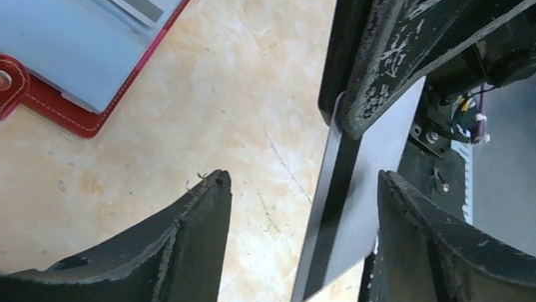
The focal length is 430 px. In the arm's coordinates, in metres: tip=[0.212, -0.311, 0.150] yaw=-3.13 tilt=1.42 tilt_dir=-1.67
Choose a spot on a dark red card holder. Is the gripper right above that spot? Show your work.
Dark red card holder: pixel (3, 86)
Where the gripper would land: (302, 179)
Error right in the picture ≈ -0.103 m
Error up in the picture ≈ 0.058 m
Picture right, in the arm's axes = (cos(yaw), sin(yaw)) = (cos(-3.13), sin(-3.13)) = (-1.000, -0.012)
Picture up, in the arm's axes = (-sin(yaw), cos(yaw)) = (0.012, -1.000)
Move = error right * picture right + error up * picture up = -0.103 * (-1.000, -0.012) + 0.058 * (0.012, -1.000) = (0.104, -0.057) m
New position = tip + move = (0.212, -0.311) + (0.104, -0.057) = (0.316, -0.368) m
Distance to move = sqrt(0.104^2 + (-0.057)^2) = 0.119 m
Lined up (within 0.02 m)? 0.119 >= 0.02, so no
